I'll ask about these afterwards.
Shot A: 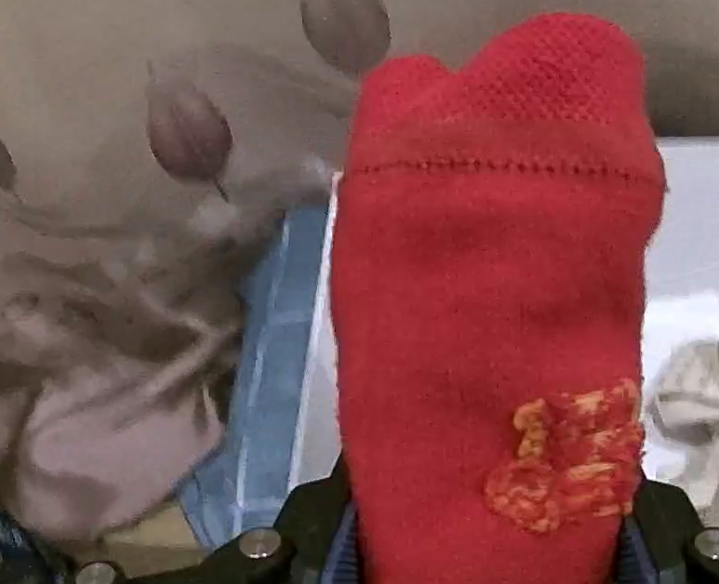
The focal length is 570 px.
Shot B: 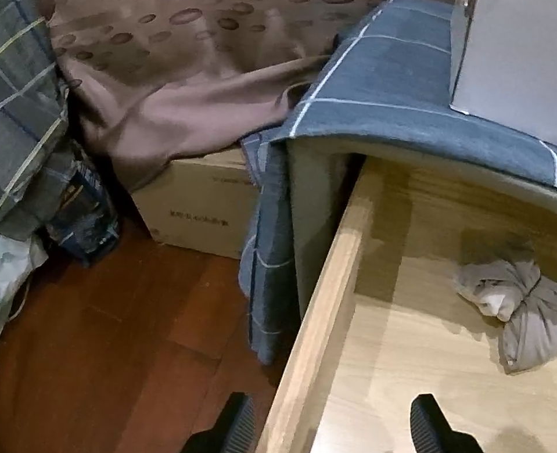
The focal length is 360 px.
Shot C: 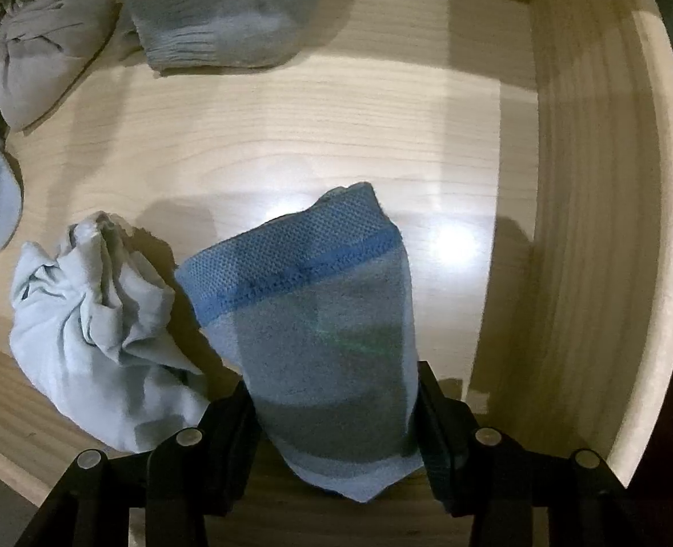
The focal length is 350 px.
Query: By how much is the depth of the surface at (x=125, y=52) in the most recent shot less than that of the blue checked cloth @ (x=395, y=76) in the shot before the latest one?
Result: 6.9 cm
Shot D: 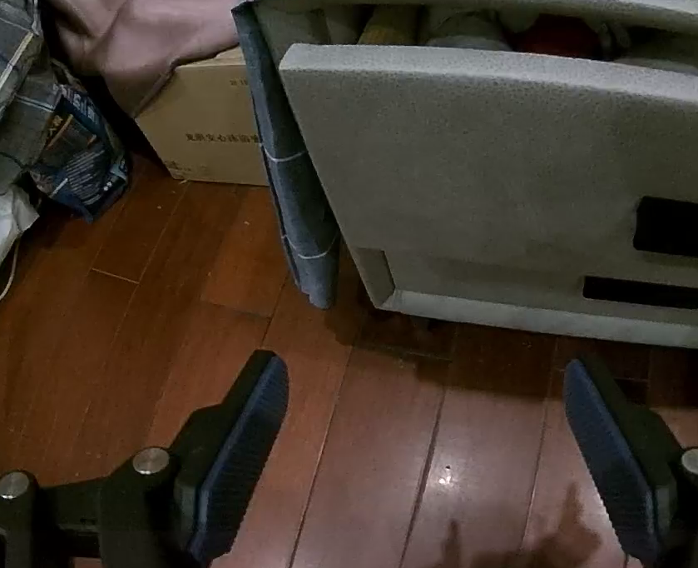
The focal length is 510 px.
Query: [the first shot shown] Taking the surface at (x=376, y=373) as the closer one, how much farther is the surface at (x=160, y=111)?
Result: 28.9 cm
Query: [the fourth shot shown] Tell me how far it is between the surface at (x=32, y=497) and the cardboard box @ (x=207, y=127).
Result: 63.5 cm
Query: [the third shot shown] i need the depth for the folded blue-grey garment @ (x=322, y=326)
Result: 8.2 cm
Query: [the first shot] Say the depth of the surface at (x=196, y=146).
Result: 40.2 cm
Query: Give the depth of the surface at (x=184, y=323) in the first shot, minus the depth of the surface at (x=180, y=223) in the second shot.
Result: -11.0 cm
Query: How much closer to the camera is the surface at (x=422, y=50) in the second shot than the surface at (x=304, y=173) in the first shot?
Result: 19.9 cm
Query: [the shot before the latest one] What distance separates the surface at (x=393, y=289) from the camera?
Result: 8.6 cm
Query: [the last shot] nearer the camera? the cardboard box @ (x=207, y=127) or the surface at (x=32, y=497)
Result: The surface at (x=32, y=497)
